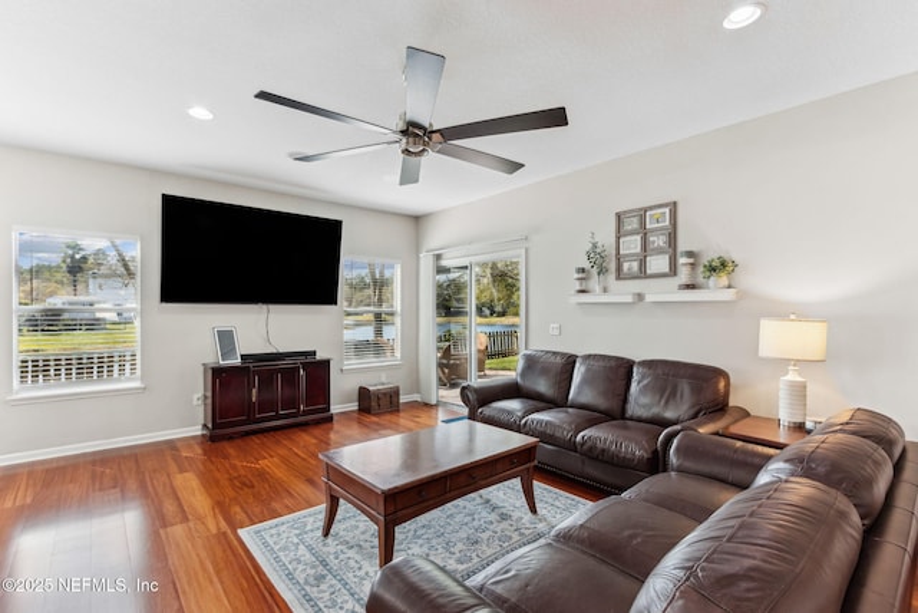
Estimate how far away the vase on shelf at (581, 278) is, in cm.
433.2
